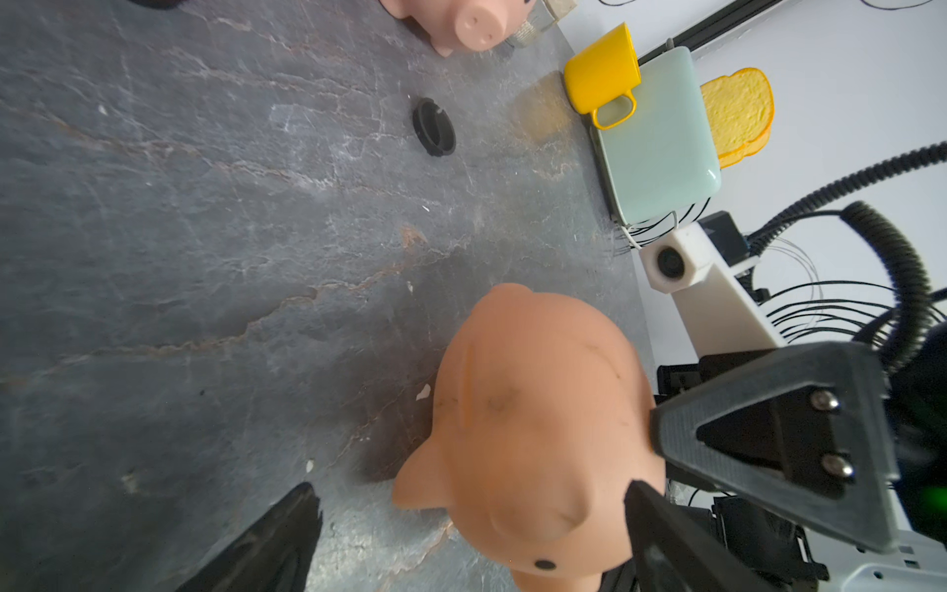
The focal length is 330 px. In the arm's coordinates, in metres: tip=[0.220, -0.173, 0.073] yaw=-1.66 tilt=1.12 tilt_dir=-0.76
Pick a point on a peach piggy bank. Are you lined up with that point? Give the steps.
Peach piggy bank: at (534, 453)
Spot straight below the gripper: (339, 466)
Gap right in the image ~ 0.022 m
Gap up in the image ~ 0.007 m
Image right, in the arm's axes = (cos(yaw), sin(yaw)) = (cos(-1.66), sin(-1.66)) = (-0.089, -0.996)
Image up, in the arm's axes = (-sin(yaw), cos(yaw)) = (0.996, -0.089)
Move = gap right * image right + gap up * image up = 0.022 * (-0.089, -0.996) + 0.007 * (0.996, -0.089) = (0.005, -0.023) m
Goal = tip + move = (0.220, -0.173) + (0.005, -0.023) = (0.225, -0.196) m
Distance to move = sqrt(0.005**2 + (-0.023)**2) = 0.024 m
Lined up (within 0.02 m)? 0.024 >= 0.02, so no
